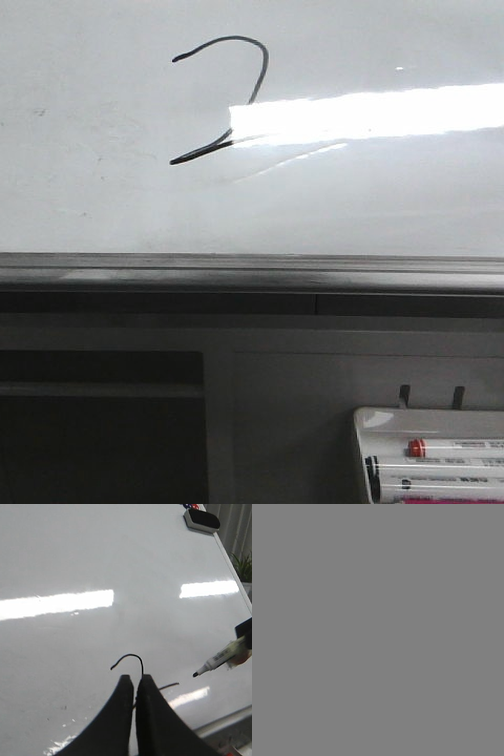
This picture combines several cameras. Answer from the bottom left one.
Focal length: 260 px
Compute the depth of pixel (55,710) in camera coordinates. I need it in cm. Round it.
37
How far is the black eraser at (202,520) beyond pixel (82,690) as seen from the camera? I need it in cm. Round it.
33
Say which is nearer to the lens: pixel (182,703) or the marker at (220,659).
marker at (220,659)
is pixel (89,649) more distant from the lens than pixel (237,692)
no
Are the camera and pixel (126,512) separated by more than 100 centimetres?
no
Let me know the depth of pixel (219,579). I need it in cm. Round it.
67
